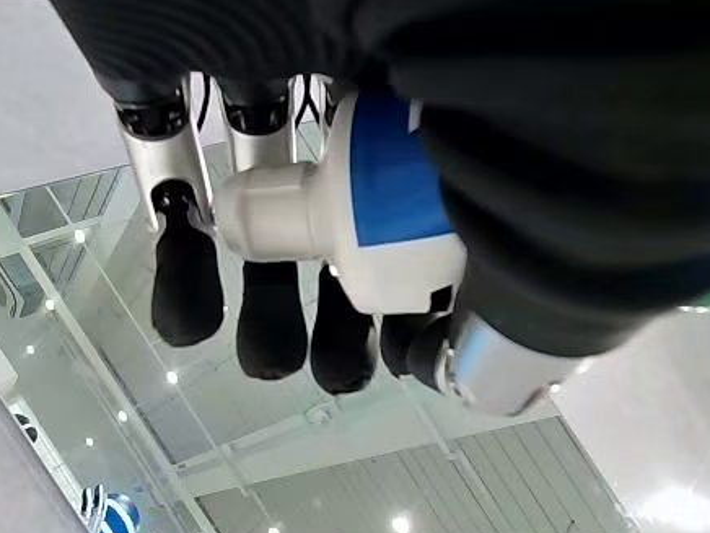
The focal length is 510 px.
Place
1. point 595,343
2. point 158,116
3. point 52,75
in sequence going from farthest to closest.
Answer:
point 52,75, point 158,116, point 595,343

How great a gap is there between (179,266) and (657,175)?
0.097m

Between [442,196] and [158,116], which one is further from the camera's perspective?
[158,116]

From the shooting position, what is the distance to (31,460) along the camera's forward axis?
0.312m

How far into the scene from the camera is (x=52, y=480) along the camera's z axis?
316 millimetres

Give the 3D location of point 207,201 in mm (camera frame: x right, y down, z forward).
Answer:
(-37, -16, 126)

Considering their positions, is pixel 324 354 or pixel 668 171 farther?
pixel 324 354

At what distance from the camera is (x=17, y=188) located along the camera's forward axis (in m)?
0.388

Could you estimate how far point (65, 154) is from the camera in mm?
428

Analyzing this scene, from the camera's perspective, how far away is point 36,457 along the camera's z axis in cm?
31.5

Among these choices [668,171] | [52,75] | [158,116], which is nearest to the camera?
[668,171]

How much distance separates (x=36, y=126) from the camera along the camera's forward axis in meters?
0.422

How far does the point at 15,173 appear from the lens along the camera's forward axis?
0.393 m

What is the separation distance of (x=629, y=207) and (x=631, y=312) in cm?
1.6

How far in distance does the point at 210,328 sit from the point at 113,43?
2.56 inches

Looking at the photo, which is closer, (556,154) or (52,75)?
(556,154)

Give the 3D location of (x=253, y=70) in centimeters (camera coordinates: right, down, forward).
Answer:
(-1.8, -3.3, 8.7)

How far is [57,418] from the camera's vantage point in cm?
33.3

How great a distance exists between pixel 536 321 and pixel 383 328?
6.0 cm

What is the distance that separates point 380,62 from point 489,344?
0.046m

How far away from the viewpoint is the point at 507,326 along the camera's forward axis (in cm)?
7.8

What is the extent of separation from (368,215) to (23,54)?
1.639ft

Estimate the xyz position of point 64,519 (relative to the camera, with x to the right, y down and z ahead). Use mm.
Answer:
(-192, 167, 312)
